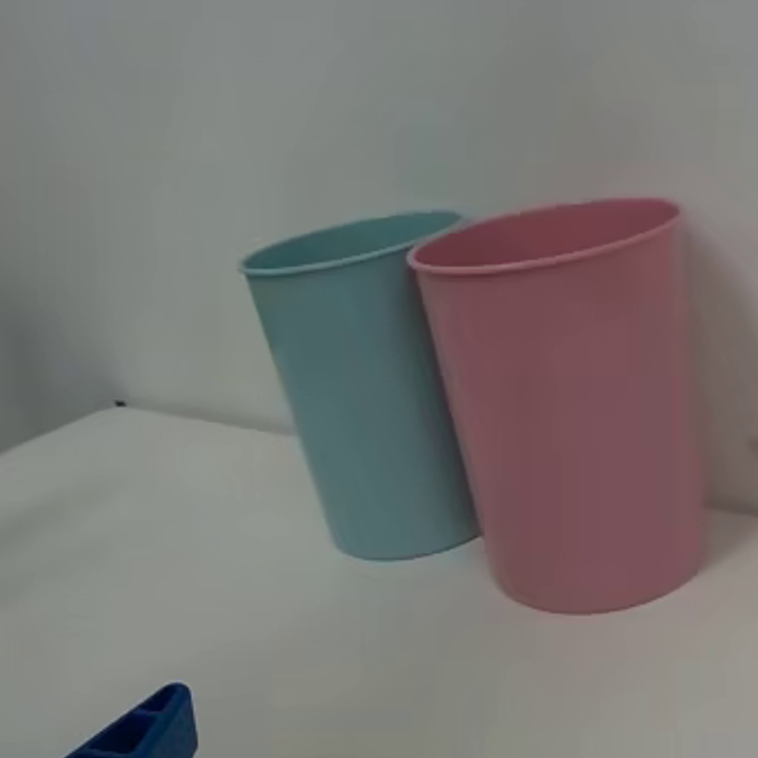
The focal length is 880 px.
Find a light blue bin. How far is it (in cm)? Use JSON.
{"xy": [352, 345], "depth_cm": 56.4}
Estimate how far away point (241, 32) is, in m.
0.714
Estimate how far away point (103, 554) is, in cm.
72.4
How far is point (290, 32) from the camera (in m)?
0.683
